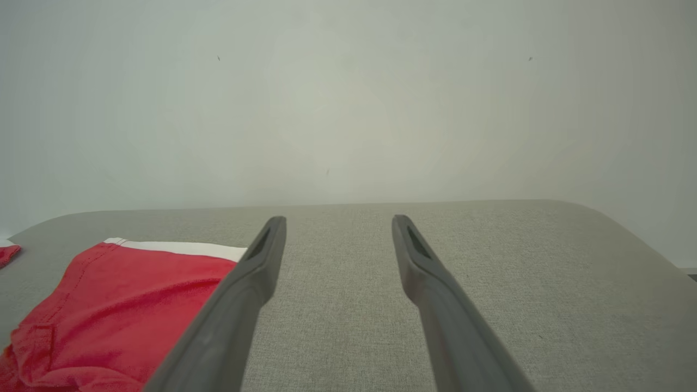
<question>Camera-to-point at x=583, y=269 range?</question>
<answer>Close to 27.3cm.</answer>
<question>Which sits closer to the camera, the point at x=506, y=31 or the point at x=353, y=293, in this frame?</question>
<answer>It looks like the point at x=353, y=293 is nearer.</answer>
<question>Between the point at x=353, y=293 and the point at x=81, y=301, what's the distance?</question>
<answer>Approximately 23.1cm.</answer>
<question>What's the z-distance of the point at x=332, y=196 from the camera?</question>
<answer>I'd say 59.6cm.</answer>
